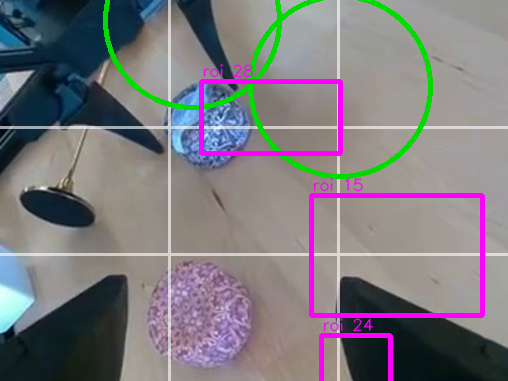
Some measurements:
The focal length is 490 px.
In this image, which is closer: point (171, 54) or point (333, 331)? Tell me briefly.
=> It's point (333, 331).
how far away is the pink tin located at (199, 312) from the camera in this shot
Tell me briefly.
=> Somewhere near 278 millimeters.
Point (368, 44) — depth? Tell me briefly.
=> Maybe 354 millimeters.
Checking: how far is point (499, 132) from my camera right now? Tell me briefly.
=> I'd say 280 millimeters.
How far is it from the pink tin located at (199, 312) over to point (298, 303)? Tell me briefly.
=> About 60 millimeters, straight-line.
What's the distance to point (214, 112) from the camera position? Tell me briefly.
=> The camera is 351 millimeters from point (214, 112).
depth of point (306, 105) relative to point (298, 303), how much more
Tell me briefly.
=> Roughly 65 millimeters.
